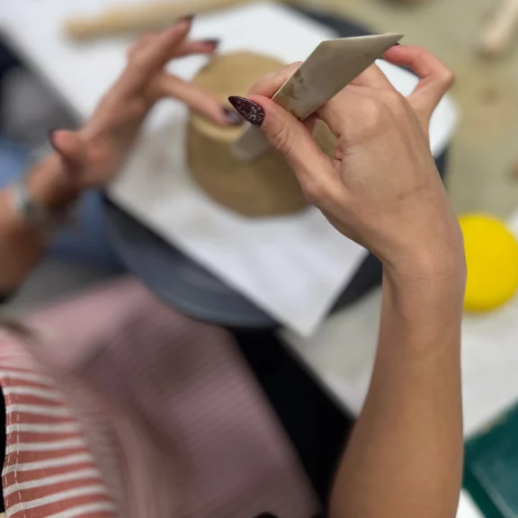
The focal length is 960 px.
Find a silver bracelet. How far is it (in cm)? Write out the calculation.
Pixel: (36, 209)
Endpoints: (9, 190), (60, 227)
Size in pixels = √((60 − 9)² + (227 − 190)²) = 63 px
Actual size ≈ 5.3 cm
Distance from the camera = focal length × actual size ÷ size in pixels = 960 × 5.3 ÷ 63 = 80.8 cm
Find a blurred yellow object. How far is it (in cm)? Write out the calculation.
Pixel: (490, 262)
Endpoints: (486, 216), (494, 308)
Size in pixels = √((494 − 486)² + (308 − 216)²) = 92 px
Actual size ≈ 6.8 cm
Distance from the camera = focal length × actual size ÷ size in pixels = 960 × 6.8 ÷ 92 = 71.0 cm
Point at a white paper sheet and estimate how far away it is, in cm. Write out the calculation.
Pixel: (225, 236)
Endpoints: (222, 14), (281, 322)
Size in pixels = √((281 − 222)² + (322 − 14)²) = 314 px
Actual size ≈ 24.7 cm
Distance from the camera = focal length × actual size ÷ size in pixels = 960 × 24.7 ÷ 314 = 75.5 cm
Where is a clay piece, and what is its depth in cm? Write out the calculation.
Pixel: (217, 141)
Endpoints: (217, 57), (254, 215)
Size in pixels = √((254 − 217)² + (215 − 57)²) = 162 px
Actual size ≈ 12.4 cm
Distance from the camera = focal length × actual size ÷ size in pixels = 960 × 12.4 ÷ 162 = 73.5 cm
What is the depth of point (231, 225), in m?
0.765
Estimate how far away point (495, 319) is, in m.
0.708
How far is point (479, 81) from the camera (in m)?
0.851
